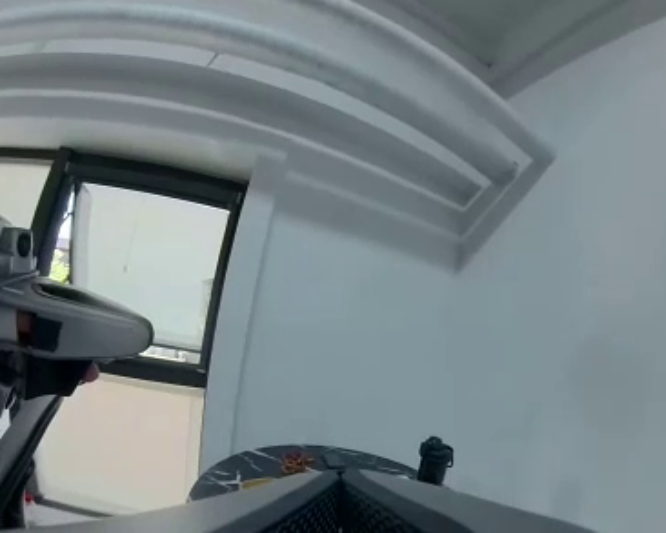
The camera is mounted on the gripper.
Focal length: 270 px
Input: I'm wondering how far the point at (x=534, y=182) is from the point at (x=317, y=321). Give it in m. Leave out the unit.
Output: 1.085
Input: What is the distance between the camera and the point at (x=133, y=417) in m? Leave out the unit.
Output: 0.989
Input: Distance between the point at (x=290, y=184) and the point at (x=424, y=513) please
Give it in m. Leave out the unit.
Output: 1.152
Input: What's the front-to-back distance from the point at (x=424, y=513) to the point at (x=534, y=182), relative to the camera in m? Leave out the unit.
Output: 0.977
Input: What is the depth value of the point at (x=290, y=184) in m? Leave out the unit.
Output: 1.118
